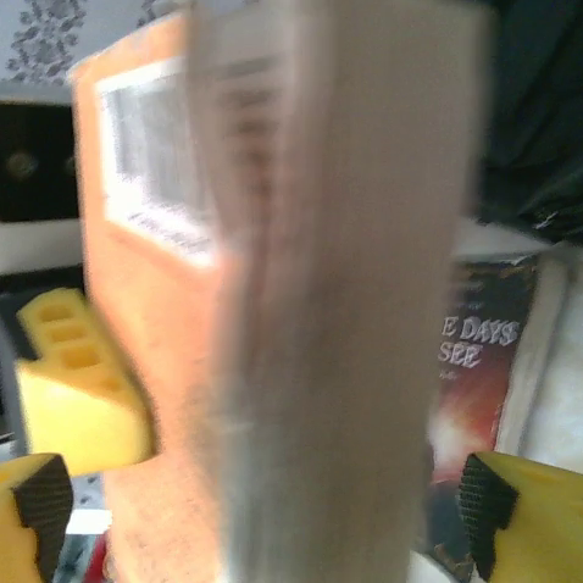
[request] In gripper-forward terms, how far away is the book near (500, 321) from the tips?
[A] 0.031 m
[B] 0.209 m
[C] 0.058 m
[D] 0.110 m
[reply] [B] 0.209 m
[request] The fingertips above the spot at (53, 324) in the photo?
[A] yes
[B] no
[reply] [B] no
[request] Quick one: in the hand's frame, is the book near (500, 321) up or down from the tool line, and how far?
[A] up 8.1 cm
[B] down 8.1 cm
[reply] [B] down 8.1 cm
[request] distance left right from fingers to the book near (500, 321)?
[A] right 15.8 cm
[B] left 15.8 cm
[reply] [A] right 15.8 cm
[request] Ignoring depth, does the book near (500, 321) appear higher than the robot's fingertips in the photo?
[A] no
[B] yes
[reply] [B] yes
